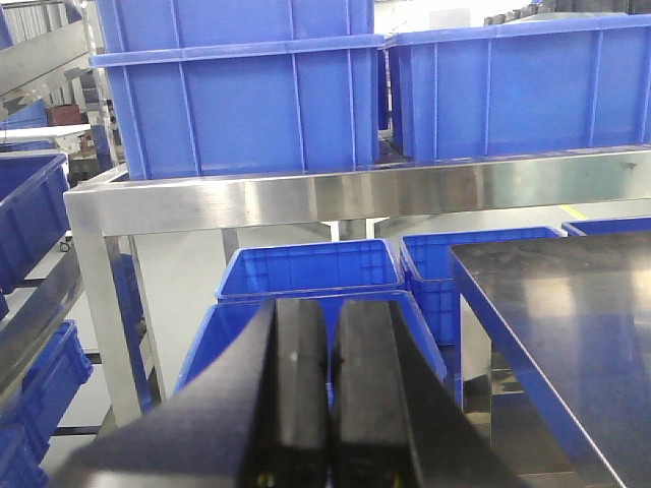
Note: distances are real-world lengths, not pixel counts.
direct distance the spot at (296, 275)–the spot at (480, 355) ... 83.7 cm
the spot at (37, 159) observed depth ... 116.1 cm
depth to the spot at (597, 68) ... 61.9 cm
